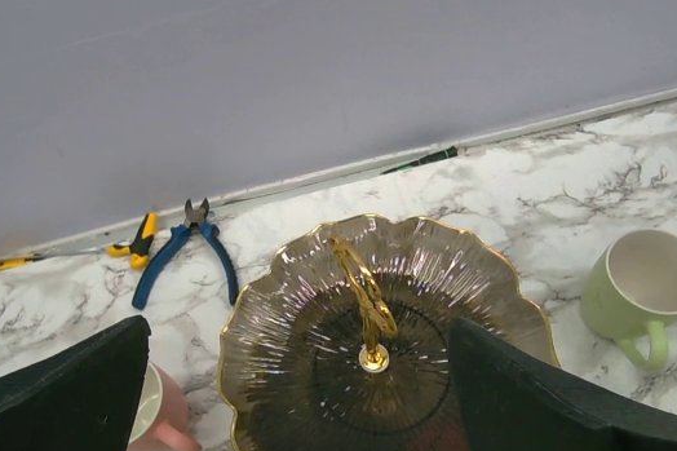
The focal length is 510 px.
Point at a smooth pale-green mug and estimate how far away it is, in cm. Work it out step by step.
Pixel: (646, 283)
Opposite edges: (615, 341), (675, 236)
Apparent size = sqrt((675 - 615)^2 + (341 - 236)^2) = 121 px
True size: about 10.6 cm
Depth = focal length * true size / apparent size = 510 * 10.6 / 121 = 44.7 cm
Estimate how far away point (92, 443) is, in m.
0.112
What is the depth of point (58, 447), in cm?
9.8
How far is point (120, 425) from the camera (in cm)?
12.8
